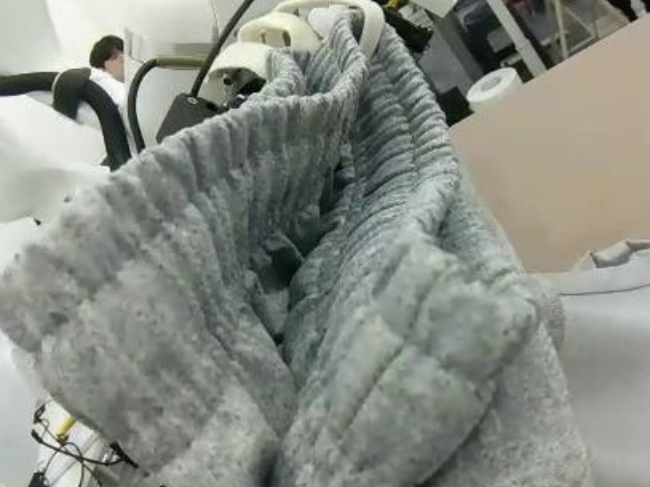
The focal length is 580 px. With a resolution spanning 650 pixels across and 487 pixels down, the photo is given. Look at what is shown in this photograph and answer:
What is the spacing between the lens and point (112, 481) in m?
0.88

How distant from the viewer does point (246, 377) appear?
0.308ft

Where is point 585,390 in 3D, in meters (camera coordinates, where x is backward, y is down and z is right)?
(-0.321, 0.090, 0.158)

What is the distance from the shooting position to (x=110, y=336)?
0.09 m

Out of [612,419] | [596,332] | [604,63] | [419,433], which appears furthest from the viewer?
[604,63]

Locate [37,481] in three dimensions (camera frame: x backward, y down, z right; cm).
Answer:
(-93.6, 44.8, -54.2)

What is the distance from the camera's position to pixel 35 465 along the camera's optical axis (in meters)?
0.77

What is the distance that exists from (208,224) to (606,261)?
365mm

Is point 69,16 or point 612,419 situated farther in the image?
point 69,16

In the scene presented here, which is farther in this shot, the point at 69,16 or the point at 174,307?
the point at 69,16

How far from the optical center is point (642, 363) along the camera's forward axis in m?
0.30

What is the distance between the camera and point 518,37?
6.606 ft

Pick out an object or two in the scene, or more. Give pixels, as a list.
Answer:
- ribbed band [332, 323]

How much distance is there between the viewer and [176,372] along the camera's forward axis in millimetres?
88

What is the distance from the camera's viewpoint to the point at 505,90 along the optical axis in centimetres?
176.7

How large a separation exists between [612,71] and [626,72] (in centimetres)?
2.5

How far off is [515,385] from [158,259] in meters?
0.06

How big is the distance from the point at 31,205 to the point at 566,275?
0.60 m
